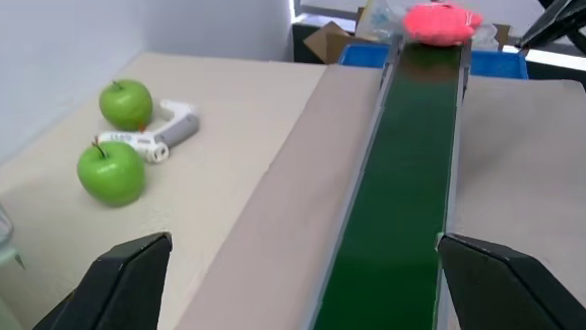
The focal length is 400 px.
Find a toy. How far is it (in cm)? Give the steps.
Location: (441, 22)
Opposite edges: (403, 21), (476, 28)
Apparent size = sqrt((476 - 403)^2 + (28 - 21)^2) = 73 px
Actual size ≈ 9.8 cm
Depth = focal length * actual size / apparent size = 400 * 9.8 / 73 = 53.7 cm
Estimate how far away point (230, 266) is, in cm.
39.5
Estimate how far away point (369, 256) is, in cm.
30.9
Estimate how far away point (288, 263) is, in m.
0.39
